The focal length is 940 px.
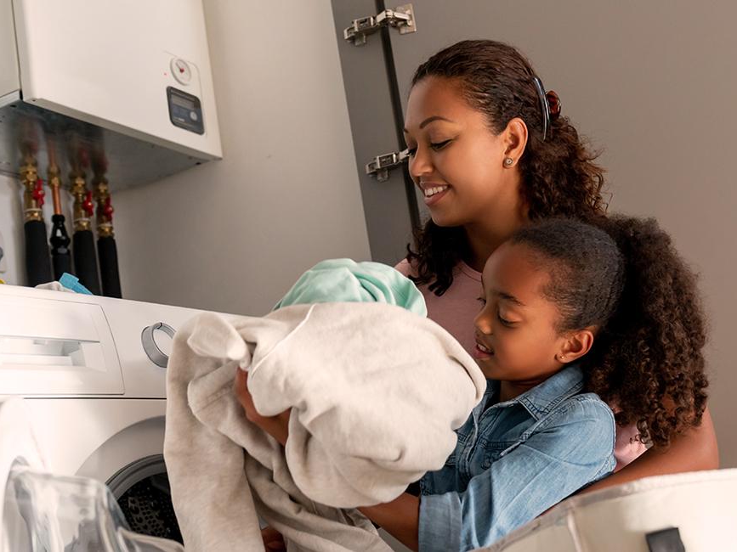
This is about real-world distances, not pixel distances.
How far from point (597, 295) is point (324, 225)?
0.94m

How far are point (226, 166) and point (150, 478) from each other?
1.15 meters

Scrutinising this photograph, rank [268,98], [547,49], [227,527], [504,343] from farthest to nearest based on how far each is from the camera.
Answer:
1. [268,98]
2. [547,49]
3. [504,343]
4. [227,527]

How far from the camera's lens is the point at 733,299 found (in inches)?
64.6

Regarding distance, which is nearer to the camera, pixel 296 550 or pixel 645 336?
pixel 296 550

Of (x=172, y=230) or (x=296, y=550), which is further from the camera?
(x=172, y=230)

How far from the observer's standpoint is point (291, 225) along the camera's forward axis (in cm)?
211

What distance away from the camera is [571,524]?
0.84m

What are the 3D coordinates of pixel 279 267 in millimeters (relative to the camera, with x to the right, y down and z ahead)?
(-201, -18, 2103)

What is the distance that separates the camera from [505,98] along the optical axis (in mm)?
1538

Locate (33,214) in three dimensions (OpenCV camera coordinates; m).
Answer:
(-0.74, -0.14, 2.05)

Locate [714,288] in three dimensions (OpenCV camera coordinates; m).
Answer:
(0.61, 0.02, 1.66)

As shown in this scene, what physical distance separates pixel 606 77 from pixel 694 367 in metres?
0.73

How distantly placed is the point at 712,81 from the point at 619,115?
0.17 meters

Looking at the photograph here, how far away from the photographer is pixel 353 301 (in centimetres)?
92

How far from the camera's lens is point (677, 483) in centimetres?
85

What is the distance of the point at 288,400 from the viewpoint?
0.83 meters

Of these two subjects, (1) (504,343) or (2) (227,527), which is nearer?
(2) (227,527)

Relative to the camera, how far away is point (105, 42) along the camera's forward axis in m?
1.97

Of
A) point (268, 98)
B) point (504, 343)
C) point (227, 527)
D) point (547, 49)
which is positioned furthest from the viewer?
point (268, 98)

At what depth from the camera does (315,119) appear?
210cm

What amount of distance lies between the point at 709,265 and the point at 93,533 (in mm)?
1226

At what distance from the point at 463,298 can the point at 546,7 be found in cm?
63
